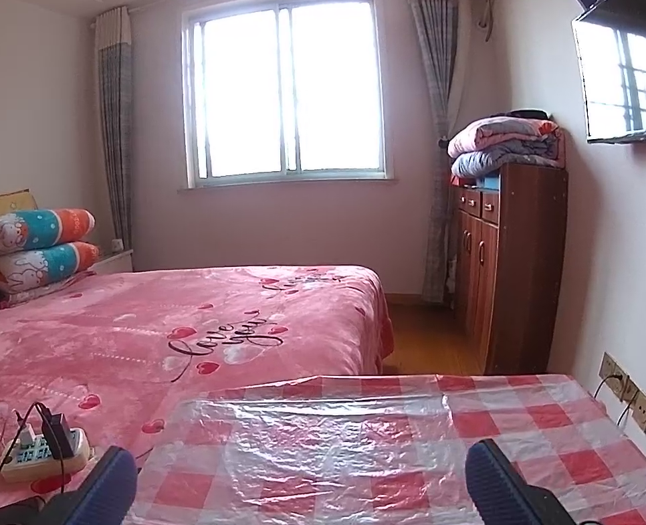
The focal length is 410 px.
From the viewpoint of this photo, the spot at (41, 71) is 86 inches away.
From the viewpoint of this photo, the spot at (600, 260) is 46 inches away.
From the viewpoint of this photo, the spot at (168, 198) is 113 inches away.
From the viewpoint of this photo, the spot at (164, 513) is 13 inches away.
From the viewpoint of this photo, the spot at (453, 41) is 90 inches away.
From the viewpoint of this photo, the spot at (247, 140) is 111 inches away.
